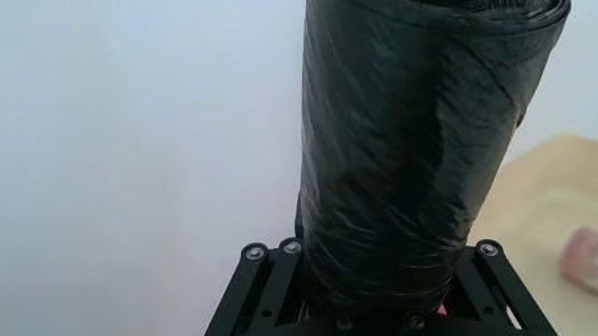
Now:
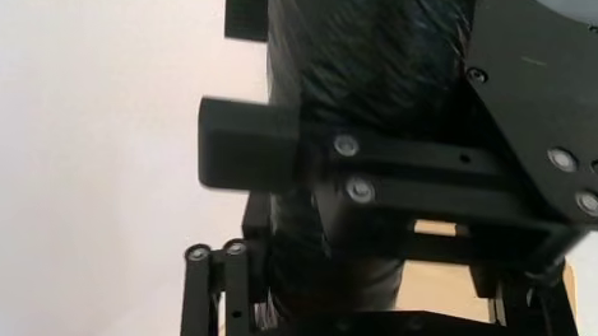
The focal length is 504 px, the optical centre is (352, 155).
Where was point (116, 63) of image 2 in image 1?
out of view
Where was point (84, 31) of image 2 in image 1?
out of view
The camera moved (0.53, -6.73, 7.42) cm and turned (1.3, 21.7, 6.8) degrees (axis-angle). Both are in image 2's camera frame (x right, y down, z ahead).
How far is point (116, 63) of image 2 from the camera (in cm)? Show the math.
Same point in image 1: out of view, so can't triangulate
Depth ≈ 22.0 cm
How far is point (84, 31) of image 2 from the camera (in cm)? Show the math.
Same point in image 1: out of view, so can't triangulate
Depth ≈ 20.1 cm
